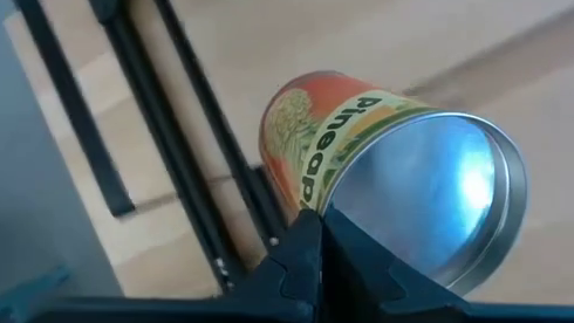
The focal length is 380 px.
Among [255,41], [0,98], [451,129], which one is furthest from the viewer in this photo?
[0,98]

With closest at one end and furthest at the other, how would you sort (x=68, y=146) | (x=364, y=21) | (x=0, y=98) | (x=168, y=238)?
(x=364, y=21) → (x=168, y=238) → (x=68, y=146) → (x=0, y=98)

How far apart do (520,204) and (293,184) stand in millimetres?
77

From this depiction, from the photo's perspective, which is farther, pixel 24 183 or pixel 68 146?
pixel 24 183

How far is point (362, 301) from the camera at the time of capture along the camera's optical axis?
66mm

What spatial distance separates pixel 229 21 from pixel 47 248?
1.661 meters

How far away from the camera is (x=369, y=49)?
0.248m

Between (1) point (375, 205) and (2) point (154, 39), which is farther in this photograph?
(2) point (154, 39)

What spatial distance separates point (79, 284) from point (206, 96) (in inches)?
60.73

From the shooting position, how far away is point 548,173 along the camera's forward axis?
267 mm

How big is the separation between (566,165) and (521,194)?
0.589 feet

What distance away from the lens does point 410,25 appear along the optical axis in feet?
0.785

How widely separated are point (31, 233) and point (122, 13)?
1.617 metres

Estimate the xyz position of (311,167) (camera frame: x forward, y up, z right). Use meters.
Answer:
(0.114, -0.002, 0.007)

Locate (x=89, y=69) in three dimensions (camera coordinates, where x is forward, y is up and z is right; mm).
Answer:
(360, 89, -190)

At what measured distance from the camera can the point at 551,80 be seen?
0.260 metres

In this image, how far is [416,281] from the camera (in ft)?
0.213

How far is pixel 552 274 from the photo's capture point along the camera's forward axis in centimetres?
27.3

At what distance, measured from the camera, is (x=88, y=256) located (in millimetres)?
1484

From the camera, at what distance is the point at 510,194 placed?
128mm

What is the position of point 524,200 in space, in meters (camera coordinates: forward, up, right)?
(0.126, -0.013, 0.079)

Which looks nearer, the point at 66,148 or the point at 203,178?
the point at 203,178

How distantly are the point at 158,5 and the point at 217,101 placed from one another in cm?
9.9
